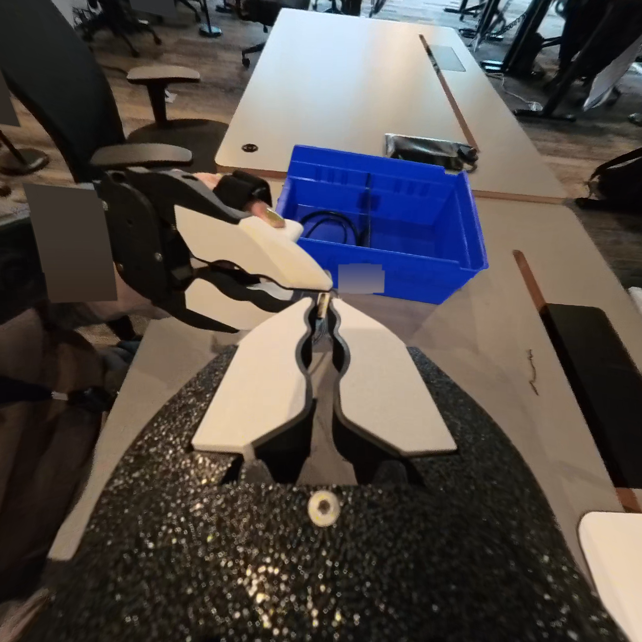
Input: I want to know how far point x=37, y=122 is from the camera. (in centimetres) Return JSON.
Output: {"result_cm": 180.4}
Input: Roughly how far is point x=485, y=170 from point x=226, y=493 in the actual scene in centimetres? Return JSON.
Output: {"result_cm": 77.7}
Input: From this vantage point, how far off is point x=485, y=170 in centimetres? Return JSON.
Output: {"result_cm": 61.0}
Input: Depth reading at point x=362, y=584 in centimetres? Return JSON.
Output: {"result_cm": 4.1}
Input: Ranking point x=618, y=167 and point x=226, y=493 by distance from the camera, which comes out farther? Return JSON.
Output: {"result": "point x=618, y=167"}
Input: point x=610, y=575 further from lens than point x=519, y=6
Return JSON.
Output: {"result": false}
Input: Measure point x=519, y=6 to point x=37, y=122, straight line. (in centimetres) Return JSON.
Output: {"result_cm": 589.3}
